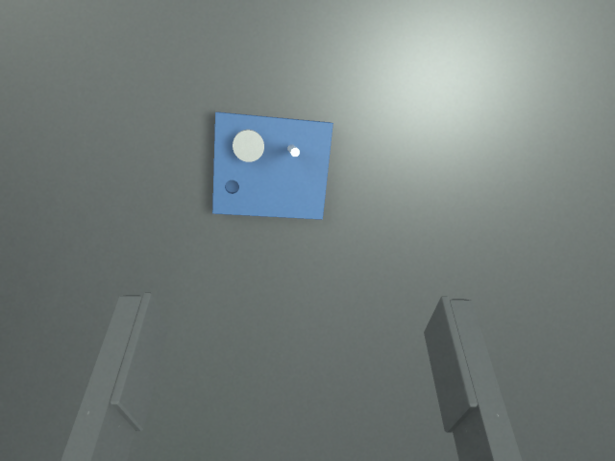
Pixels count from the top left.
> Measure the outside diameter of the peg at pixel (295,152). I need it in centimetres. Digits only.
0.7
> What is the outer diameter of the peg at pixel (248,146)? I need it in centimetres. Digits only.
2.6
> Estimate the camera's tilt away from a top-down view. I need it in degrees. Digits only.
19
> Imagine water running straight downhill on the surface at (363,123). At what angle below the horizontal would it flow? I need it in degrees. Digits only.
0
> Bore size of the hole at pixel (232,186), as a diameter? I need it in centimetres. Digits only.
1.2
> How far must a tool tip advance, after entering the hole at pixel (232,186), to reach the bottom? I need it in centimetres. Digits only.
0.7
